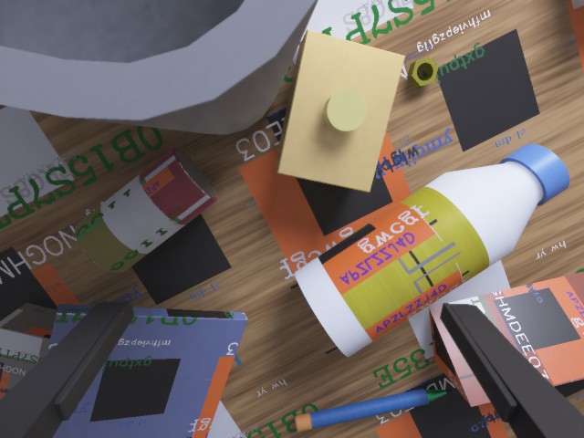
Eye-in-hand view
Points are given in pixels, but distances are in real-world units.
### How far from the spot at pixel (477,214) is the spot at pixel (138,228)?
Approximately 15.6 cm

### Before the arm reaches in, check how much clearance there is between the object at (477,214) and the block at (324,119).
Approximately 1.6 cm

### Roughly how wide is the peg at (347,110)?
Approximately 1.8 cm

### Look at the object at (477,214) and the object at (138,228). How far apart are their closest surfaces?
Approximately 5.6 cm

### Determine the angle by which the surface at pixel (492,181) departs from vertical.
Approximately 35 deg

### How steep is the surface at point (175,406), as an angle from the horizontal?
Approximately 23 deg

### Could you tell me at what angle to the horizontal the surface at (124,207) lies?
Approximately 28 deg

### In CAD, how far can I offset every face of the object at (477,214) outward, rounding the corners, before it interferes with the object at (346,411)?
Approximately 6.2 cm

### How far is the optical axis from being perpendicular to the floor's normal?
Approximately 76 deg

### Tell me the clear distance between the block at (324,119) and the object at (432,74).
Approximately 1.4 cm

